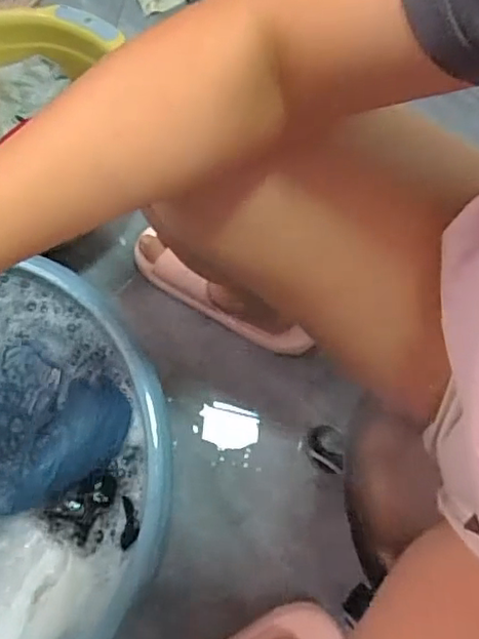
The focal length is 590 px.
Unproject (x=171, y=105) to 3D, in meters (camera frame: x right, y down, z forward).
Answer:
(-0.035, -0.106, 0.273)

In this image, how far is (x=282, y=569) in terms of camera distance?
74.1 centimetres

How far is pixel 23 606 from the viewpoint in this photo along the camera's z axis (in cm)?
57.8

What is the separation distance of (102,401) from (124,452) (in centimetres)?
5.6

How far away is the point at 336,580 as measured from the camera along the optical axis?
2.432 feet

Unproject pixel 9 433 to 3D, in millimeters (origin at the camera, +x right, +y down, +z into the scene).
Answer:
(-243, 111, 618)

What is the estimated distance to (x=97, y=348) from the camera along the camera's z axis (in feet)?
2.114

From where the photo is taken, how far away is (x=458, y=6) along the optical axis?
0.749ft

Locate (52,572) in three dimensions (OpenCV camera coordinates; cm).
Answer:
(-18.2, 22.9, 58.8)

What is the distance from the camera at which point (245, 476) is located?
29.74 inches

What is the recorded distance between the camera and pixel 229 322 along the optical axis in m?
0.790

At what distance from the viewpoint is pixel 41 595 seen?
582mm

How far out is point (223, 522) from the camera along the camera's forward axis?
2.433ft
